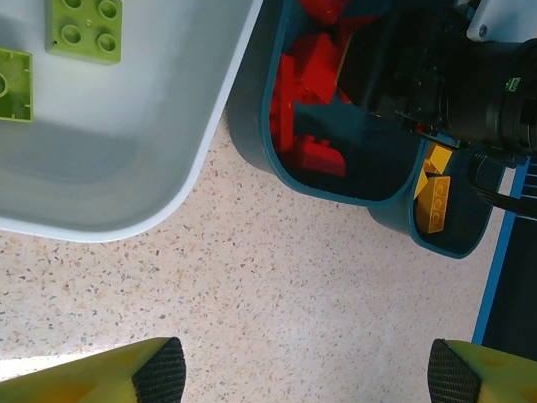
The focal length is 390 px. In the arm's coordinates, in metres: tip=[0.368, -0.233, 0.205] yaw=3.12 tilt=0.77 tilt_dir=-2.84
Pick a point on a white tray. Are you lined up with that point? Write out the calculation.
White tray: at (108, 158)
Spot straight below the gripper: (127, 239)
Error right in the image: about 0.012 m, after correcting for the viewing angle (in raw pixels, the point is left of the landing spot)
Error up in the image: about 0.033 m
Image right, in the arm's axes = (cos(yaw), sin(yaw)) = (cos(3.12), sin(3.12)) = (-1.000, 0.022)
Image up, in the arm's axes = (-sin(yaw), cos(yaw)) = (-0.022, -1.000)
Move = error right * image right + error up * image up = 0.012 * (-1.000, 0.022) + 0.033 * (-0.022, -1.000) = (-0.013, -0.033) m
Goal = tip + move = (0.368, -0.233) + (-0.013, -0.033) = (0.355, -0.266) m
Length of the move = sqrt((-0.013)^2 + (-0.033)^2) = 0.035 m
Lined up (within 0.02 m)? 0.035 >= 0.02, so no
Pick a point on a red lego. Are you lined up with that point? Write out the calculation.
Red lego: at (315, 55)
Spot straight below the gripper: (127, 239)
Error right in the image: about 0.148 m
Error up in the image: about 0.099 m
Image right, in the arm's axes = (cos(yaw), sin(yaw)) = (cos(3.12), sin(3.12)) = (-1.000, 0.022)
Image up, in the arm's axes = (-sin(yaw), cos(yaw)) = (-0.022, -1.000)
Move = error right * image right + error up * image up = 0.148 * (-1.000, 0.022) + 0.099 * (-0.022, -1.000) = (-0.150, -0.096) m
Goal = tip + move = (0.368, -0.233) + (-0.150, -0.096) = (0.218, -0.329) m
Length of the move = sqrt((-0.150)^2 + (-0.096)^2) = 0.178 m
Lined up (within 0.02 m)? 0.178 >= 0.02, so no
